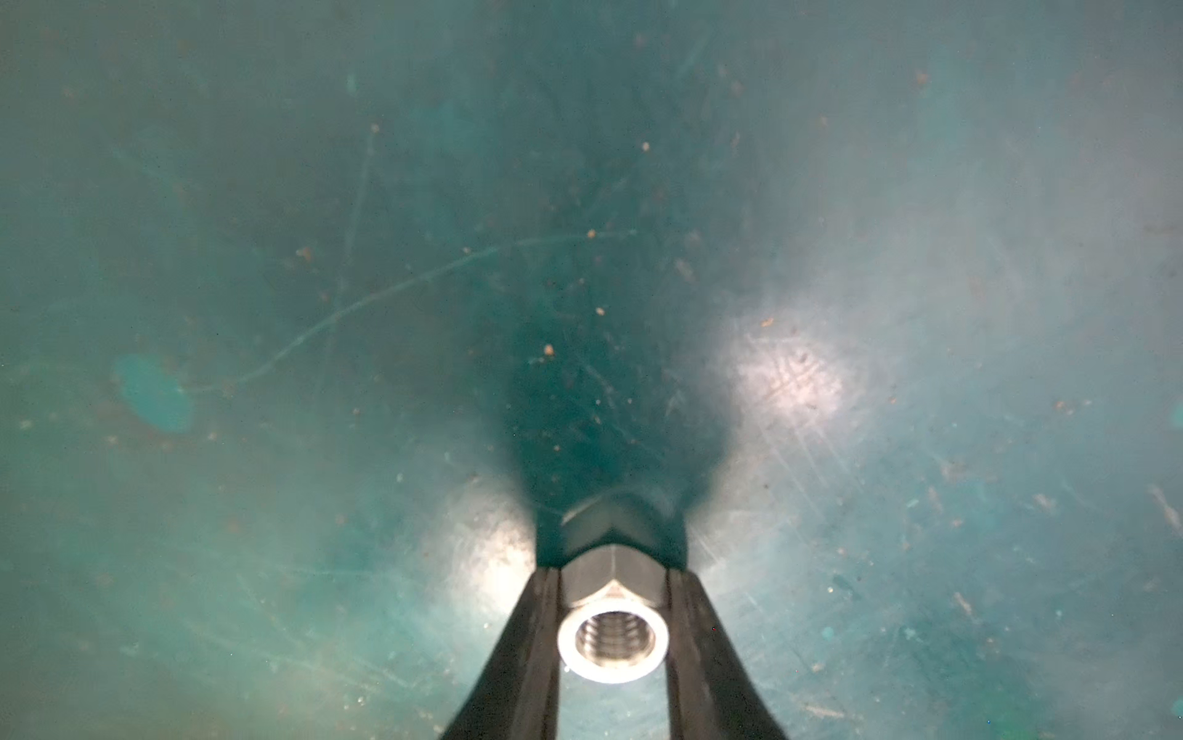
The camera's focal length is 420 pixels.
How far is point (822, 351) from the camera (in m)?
0.080
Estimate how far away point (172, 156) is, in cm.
6.6
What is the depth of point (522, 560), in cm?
9.3
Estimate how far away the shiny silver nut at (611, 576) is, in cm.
9.0
